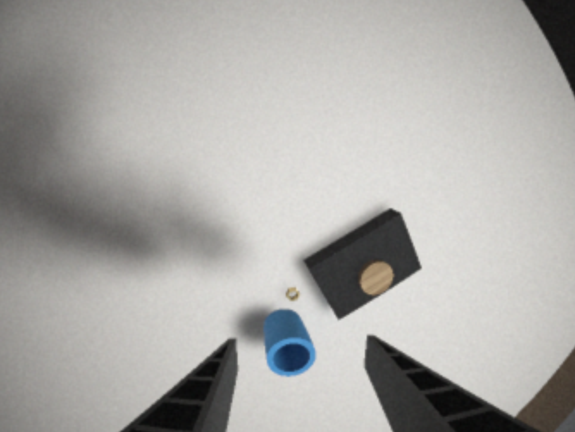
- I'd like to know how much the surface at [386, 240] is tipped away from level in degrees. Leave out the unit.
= 0
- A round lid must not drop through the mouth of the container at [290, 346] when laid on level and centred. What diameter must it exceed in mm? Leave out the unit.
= 27
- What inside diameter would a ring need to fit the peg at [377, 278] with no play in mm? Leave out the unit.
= 27
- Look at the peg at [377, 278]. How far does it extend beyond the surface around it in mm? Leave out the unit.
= 6
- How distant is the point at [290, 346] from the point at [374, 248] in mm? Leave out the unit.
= 103
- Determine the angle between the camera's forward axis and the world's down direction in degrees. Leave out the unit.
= 16
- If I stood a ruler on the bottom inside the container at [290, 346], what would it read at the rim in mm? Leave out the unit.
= 42
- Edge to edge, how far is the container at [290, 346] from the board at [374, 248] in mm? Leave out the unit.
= 25
